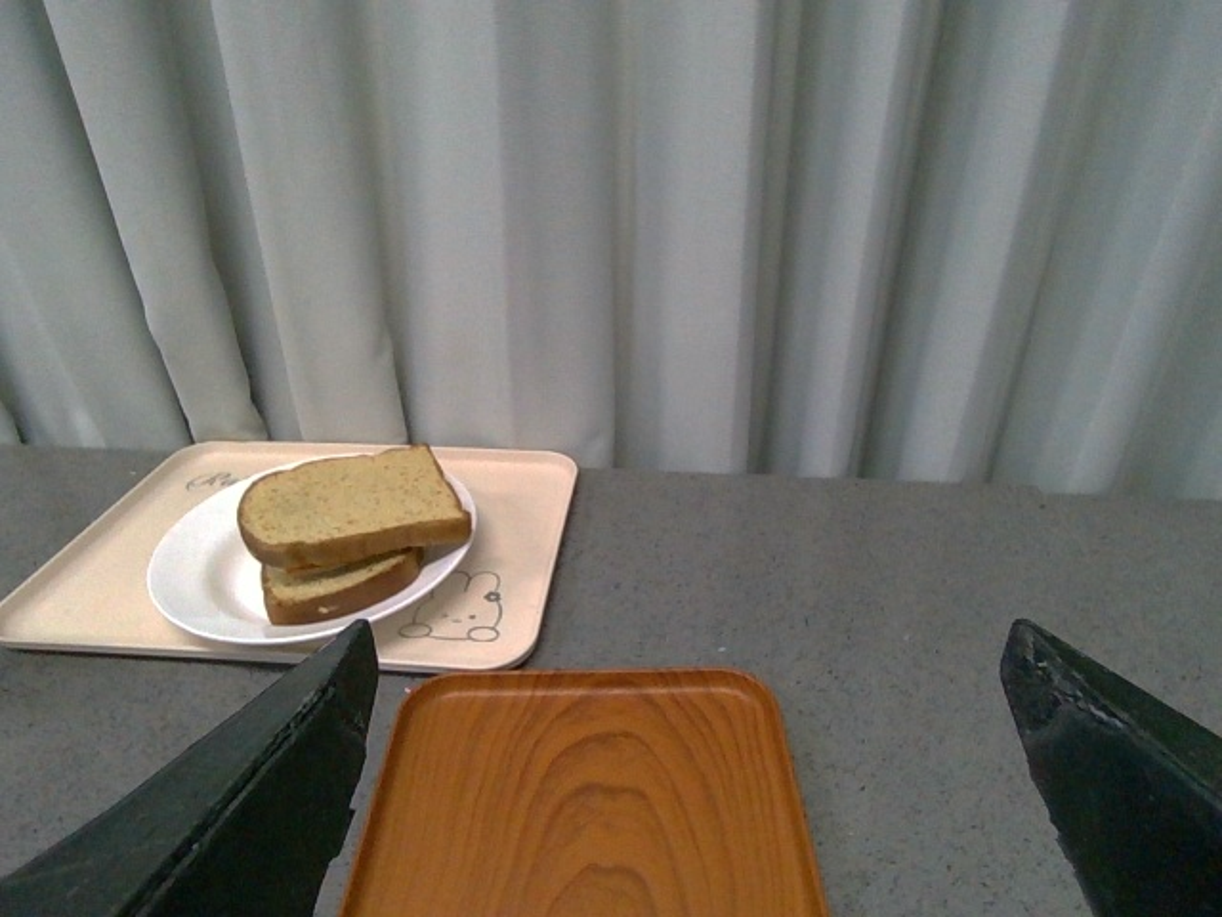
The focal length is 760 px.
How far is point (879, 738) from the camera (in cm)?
43.0
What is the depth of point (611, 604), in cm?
53.1
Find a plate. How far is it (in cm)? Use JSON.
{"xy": [205, 591], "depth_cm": 54.0}
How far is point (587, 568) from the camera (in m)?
0.569
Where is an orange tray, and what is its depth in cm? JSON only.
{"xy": [587, 793], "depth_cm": 39.9}
